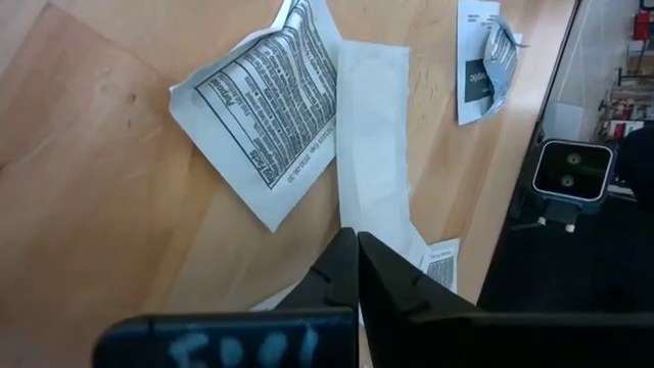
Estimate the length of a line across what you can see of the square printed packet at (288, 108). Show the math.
True size ≈ 4.3 cm
Edges: (237, 45), (331, 161)
Size in the image = √((331 − 237)² + (161 − 45)²) = 149 px
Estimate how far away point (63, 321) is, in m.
0.064
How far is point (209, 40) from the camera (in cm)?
7.4
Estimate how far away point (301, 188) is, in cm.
10.0
